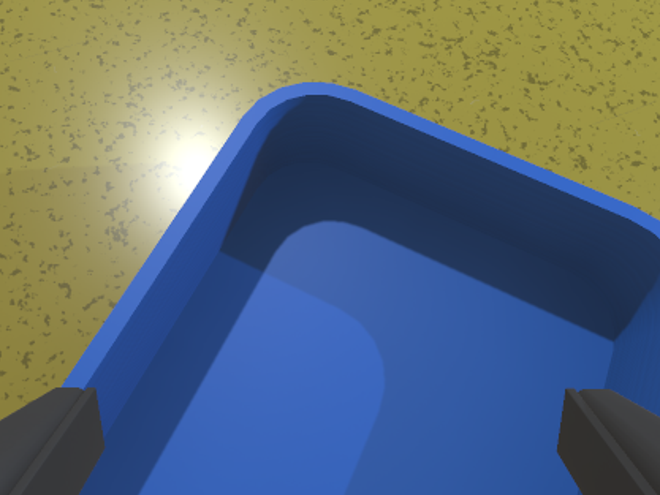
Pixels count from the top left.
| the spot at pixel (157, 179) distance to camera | 0.194 m |
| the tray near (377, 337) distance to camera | 0.175 m |
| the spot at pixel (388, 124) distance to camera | 0.169 m |
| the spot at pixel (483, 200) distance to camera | 0.180 m |
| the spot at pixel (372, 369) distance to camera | 0.171 m |
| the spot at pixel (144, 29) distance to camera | 0.222 m |
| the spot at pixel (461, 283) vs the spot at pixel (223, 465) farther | The spot at pixel (461, 283) |
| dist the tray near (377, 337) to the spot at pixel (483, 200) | 0.054 m |
